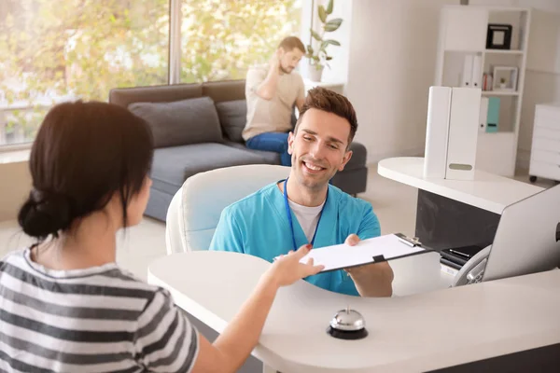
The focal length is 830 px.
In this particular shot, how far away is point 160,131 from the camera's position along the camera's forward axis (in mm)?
5539

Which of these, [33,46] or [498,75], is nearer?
[33,46]

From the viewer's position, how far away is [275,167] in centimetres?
272

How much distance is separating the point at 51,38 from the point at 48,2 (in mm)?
240

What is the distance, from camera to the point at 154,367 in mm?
1333

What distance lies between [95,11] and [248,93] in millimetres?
1204

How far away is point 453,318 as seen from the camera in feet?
5.66

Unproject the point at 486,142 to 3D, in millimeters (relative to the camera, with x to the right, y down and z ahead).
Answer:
(1738, -373, 6969)

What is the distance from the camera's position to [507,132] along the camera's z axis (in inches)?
276

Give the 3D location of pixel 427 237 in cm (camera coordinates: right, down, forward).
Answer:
(57, 20, 318)

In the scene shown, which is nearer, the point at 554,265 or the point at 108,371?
the point at 108,371

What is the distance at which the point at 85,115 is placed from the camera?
129 centimetres

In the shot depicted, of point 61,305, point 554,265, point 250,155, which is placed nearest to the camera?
point 61,305

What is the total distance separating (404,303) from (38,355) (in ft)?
2.64

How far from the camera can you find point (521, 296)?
188cm

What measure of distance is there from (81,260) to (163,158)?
393 centimetres

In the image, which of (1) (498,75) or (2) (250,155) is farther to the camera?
(1) (498,75)

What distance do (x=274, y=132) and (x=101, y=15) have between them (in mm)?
1468

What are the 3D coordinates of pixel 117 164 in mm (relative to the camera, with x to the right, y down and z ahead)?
(-251, -34, 1275)

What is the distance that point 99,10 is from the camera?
19.0ft

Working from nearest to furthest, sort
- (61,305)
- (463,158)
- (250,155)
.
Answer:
(61,305) → (463,158) → (250,155)

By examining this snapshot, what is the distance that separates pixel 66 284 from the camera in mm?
1314

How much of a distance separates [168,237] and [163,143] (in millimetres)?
3016
